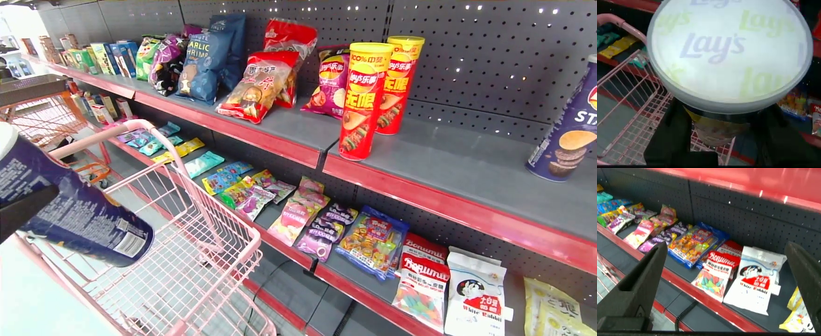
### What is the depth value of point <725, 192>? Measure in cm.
59.5 centimetres.

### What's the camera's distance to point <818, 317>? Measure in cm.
8.2 centimetres.

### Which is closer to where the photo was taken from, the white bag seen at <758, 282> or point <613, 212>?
The white bag seen at <758, 282>.

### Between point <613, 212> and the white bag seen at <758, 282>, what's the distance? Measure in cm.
89.9 centimetres.

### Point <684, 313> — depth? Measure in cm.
89.0 centimetres.

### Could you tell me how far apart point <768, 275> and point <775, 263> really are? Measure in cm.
5.9 centimetres.

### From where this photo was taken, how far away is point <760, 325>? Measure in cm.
44.1 centimetres.

